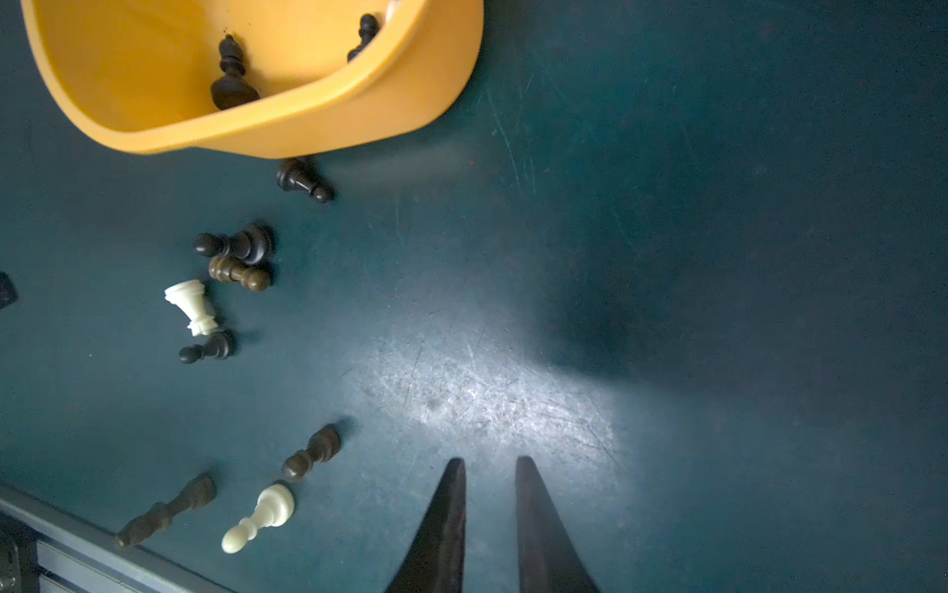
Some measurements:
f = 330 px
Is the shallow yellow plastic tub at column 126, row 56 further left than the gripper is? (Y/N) Y
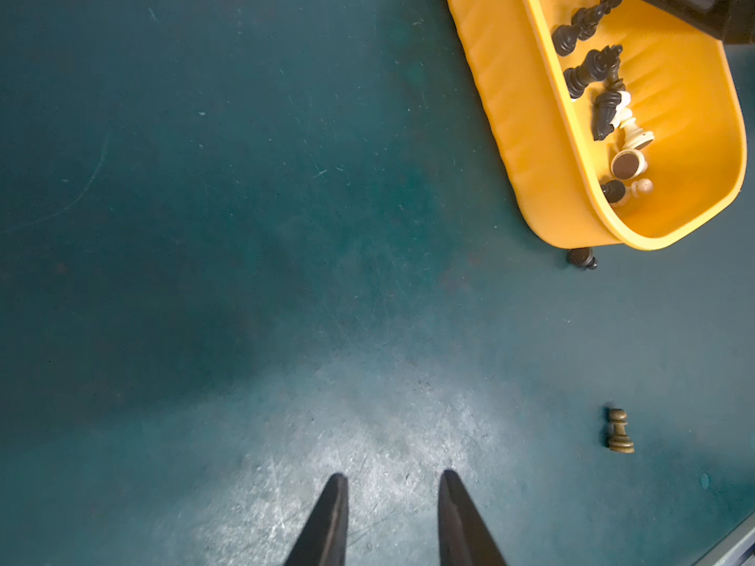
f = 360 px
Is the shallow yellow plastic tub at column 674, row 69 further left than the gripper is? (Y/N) N
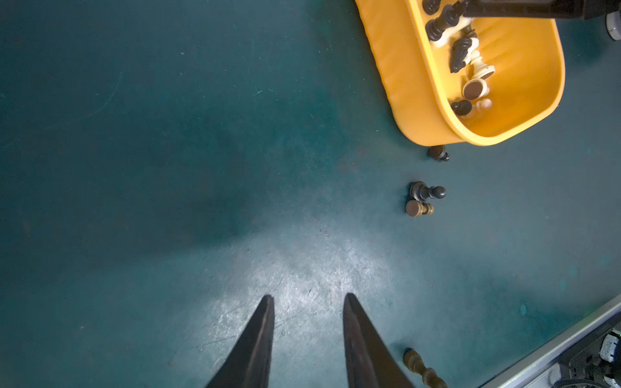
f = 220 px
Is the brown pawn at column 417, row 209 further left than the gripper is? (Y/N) N
